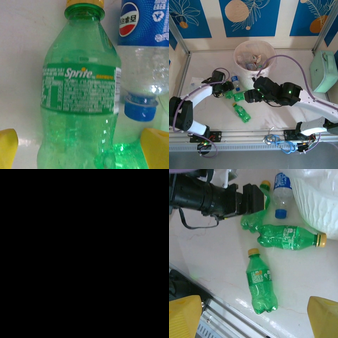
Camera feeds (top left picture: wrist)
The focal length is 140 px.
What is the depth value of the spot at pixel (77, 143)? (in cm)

9

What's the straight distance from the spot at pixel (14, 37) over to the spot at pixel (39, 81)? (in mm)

44

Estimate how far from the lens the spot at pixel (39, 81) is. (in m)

0.13

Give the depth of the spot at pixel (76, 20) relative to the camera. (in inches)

4

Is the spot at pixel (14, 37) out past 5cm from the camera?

yes

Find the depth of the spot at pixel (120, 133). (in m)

0.17

